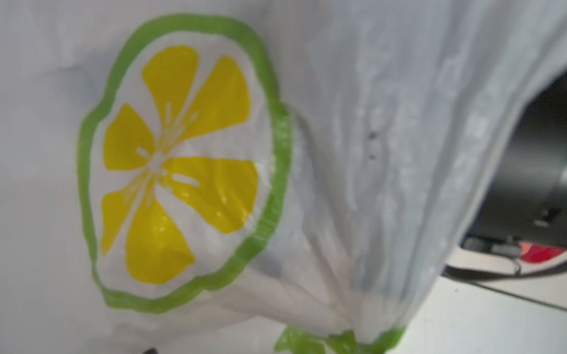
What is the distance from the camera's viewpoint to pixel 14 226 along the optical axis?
7.71 inches

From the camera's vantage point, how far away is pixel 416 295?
0.10 meters

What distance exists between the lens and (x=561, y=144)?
0.287 feet

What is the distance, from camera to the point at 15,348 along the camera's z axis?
0.20 metres

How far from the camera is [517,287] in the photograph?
0.35 metres

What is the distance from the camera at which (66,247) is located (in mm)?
206

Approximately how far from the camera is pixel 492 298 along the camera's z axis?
0.34 metres
